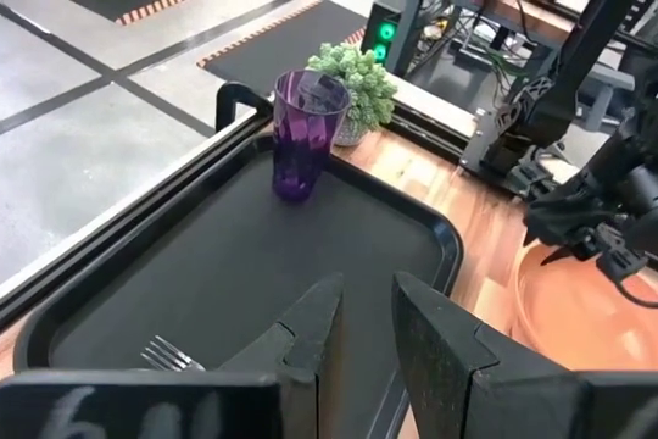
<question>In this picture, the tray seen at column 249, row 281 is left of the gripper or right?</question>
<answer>left</answer>
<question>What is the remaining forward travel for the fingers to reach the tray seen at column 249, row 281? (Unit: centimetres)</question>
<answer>31.8 cm</answer>
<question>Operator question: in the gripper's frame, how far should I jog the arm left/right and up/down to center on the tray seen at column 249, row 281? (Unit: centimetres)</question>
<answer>left by 11.3 cm and down by 16.8 cm</answer>
